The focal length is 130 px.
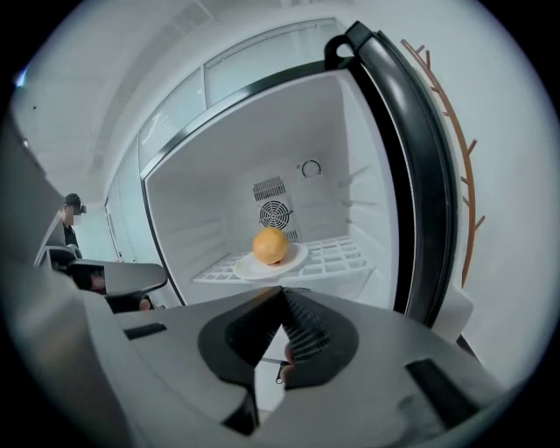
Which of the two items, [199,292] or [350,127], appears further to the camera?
[199,292]

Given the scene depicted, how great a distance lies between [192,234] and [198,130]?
23.3 cm

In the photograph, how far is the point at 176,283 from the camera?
214 mm

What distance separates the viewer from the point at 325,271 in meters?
0.178

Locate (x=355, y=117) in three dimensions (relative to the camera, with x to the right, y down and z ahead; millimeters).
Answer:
(76, -105, 103)

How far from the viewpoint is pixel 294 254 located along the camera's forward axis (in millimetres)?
250

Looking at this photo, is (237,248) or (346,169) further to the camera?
(237,248)

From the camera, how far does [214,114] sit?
0.124 metres

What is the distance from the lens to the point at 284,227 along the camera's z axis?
0.344 m

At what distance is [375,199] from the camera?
4.78 inches

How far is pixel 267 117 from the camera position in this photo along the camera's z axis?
0.144 metres

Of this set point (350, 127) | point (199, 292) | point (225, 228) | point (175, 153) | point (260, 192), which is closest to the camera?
point (350, 127)

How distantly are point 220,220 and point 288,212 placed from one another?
0.206 m

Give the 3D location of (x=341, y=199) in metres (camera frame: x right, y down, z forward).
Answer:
(0.137, -0.049, 0.280)

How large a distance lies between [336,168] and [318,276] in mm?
211

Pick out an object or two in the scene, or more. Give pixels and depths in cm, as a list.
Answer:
- bun (270, 245): 21.8 cm

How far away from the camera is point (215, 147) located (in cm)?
17.9

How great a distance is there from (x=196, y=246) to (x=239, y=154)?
0.232m
